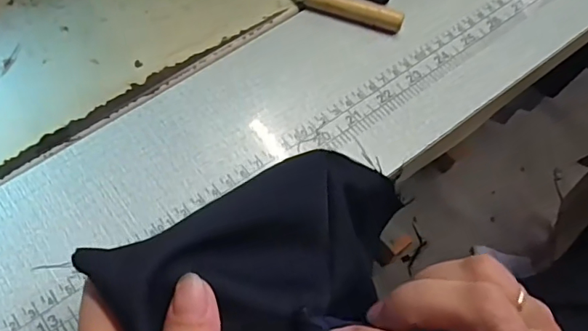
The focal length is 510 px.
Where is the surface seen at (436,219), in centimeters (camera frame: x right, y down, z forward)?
(30.5, 11.8, 113.0)

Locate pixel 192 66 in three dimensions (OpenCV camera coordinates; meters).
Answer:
(-0.064, -0.062, 0.321)

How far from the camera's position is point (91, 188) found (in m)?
0.274

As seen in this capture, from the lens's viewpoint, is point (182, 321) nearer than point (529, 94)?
Yes

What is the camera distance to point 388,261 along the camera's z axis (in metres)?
1.052

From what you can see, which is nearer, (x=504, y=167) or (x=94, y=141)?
(x=94, y=141)

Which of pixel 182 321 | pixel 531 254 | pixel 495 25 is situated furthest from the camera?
pixel 531 254

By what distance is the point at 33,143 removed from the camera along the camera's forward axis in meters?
0.282

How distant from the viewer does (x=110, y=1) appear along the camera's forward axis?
0.339 m

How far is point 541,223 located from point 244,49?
0.995m

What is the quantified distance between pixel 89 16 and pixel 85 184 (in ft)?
0.404

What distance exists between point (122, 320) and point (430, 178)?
105.9 cm

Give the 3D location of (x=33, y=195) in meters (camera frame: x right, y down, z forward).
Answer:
(-0.143, 0.016, 0.269)

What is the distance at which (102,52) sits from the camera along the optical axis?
0.317m

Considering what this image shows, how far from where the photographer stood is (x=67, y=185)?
0.273 metres

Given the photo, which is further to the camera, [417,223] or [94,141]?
[417,223]

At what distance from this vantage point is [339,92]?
0.322m

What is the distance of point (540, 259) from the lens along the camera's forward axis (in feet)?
3.591

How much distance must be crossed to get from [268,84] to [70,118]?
4.76 inches

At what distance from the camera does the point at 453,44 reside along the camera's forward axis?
347 mm

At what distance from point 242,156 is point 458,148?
3.192 ft

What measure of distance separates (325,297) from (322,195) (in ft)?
0.173

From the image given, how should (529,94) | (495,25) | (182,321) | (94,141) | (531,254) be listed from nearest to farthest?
(182,321)
(94,141)
(495,25)
(529,94)
(531,254)
